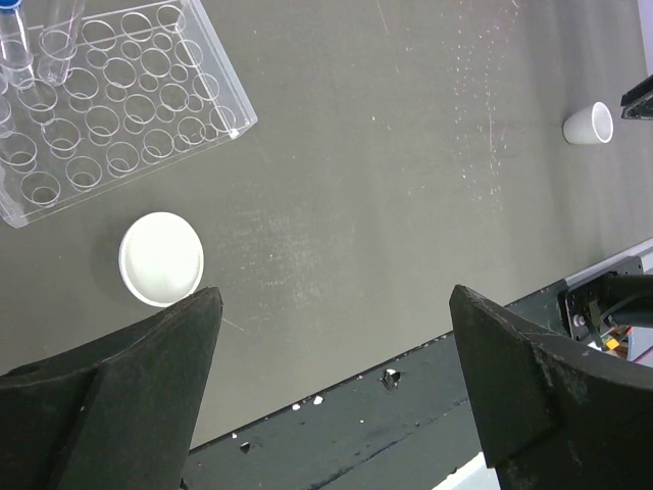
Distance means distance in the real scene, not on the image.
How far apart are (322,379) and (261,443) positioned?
5.8cm

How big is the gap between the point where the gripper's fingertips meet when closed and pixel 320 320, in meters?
0.142

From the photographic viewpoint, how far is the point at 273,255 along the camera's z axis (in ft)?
0.886

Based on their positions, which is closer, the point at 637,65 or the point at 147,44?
the point at 147,44

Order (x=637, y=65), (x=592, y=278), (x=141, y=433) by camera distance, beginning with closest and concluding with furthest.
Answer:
(x=141, y=433) < (x=592, y=278) < (x=637, y=65)

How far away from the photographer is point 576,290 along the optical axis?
452mm

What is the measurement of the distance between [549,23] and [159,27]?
1.463 ft

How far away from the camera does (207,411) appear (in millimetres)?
242

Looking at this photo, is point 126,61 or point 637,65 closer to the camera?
point 126,61

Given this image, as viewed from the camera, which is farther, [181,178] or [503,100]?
[503,100]

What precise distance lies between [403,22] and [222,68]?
196 mm

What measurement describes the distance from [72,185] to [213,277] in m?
0.091

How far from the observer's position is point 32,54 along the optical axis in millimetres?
200

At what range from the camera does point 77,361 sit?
3.08 inches

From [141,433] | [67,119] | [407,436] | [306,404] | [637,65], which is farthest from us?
[637,65]

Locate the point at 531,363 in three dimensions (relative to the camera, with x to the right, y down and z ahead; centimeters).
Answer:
(4.4, 2.6, 8.7)

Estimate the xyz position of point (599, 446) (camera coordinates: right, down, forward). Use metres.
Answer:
(0.044, 0.033, 0.064)

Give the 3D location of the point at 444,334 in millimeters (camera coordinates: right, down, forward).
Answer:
(99, 78, 351)

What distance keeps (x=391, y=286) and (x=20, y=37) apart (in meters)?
0.266

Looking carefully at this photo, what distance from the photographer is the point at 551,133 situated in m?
0.457

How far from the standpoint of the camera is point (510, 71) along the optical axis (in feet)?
1.381

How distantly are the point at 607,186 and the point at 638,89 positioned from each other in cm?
13.9

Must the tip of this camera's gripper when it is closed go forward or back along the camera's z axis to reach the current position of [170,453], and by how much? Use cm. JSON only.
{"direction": "back", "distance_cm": 4.4}

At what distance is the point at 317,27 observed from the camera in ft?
0.975

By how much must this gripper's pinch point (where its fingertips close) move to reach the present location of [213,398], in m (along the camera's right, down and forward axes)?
(-0.074, 0.075, 0.095)

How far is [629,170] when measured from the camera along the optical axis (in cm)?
55.9

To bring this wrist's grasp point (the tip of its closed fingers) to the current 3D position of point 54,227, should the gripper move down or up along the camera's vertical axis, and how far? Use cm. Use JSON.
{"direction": "up", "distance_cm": 2.9}
